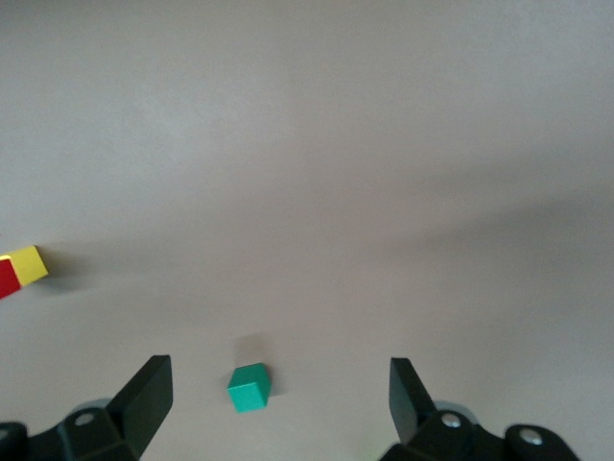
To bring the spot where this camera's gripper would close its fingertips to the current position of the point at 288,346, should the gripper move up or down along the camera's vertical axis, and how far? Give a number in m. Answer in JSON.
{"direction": "down", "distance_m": 0.122}

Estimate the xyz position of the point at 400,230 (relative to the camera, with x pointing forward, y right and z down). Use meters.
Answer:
(0.527, 0.129, -0.001)

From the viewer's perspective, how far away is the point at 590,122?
47.3cm

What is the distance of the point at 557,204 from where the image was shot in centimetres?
50.3

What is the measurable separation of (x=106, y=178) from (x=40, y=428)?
0.49 metres

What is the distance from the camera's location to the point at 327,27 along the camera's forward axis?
1.517 feet

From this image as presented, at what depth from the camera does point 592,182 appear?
493mm

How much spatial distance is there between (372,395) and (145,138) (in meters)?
0.53

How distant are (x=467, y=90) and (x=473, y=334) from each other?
35.3 centimetres

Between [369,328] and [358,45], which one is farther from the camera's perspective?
[369,328]

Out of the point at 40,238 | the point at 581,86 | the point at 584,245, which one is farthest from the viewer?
the point at 40,238

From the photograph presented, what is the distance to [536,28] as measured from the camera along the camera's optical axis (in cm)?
44.8

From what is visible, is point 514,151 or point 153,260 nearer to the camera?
point 514,151

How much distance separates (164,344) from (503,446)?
595mm

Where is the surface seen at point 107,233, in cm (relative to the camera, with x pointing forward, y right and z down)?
(55.6, -30.4, 0.3)

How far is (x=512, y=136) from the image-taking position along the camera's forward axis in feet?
1.59

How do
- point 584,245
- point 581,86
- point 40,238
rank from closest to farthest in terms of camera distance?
point 581,86
point 584,245
point 40,238

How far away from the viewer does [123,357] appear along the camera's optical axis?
2.020ft

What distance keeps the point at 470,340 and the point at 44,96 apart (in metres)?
0.71

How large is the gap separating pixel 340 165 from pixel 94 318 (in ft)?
1.52

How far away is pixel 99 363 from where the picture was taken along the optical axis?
2.041 feet

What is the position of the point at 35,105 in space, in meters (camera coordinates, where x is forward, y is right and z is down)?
(0.511, -0.380, -0.176)

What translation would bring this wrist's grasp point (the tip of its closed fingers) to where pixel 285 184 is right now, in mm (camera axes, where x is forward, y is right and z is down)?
(355, -23, -125)

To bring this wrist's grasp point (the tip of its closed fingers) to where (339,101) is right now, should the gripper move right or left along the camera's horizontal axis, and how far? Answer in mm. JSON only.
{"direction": "right", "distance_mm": 50}

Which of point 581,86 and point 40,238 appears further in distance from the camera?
point 40,238

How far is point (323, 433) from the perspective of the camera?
24.92 inches

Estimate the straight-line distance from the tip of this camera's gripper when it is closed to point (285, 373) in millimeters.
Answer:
473
